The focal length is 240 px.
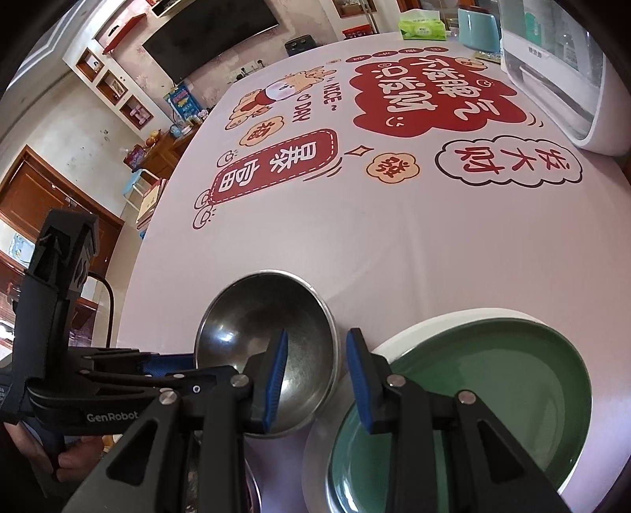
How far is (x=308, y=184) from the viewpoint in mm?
267

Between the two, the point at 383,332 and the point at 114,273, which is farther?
the point at 114,273

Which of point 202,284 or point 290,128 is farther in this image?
point 290,128

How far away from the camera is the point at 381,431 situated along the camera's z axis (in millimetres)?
67

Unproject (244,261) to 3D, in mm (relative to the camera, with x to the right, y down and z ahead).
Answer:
(-79, -12, 255)

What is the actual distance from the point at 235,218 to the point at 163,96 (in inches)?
99.21

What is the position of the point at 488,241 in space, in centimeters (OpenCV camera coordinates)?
(14.6, -2.6, 16.7)

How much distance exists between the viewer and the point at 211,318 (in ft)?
0.56

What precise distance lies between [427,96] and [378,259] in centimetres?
28.9

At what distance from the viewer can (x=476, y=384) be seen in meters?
0.10

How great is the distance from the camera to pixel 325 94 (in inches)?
14.17

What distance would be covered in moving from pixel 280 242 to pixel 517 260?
0.23 metres

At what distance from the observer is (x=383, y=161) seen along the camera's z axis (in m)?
0.24

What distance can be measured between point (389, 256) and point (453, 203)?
3.25 inches

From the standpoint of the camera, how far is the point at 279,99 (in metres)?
0.42

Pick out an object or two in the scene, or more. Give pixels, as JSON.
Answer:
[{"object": "green plate", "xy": [512, 388]}]

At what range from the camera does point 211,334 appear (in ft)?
0.55

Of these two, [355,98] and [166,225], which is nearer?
[355,98]
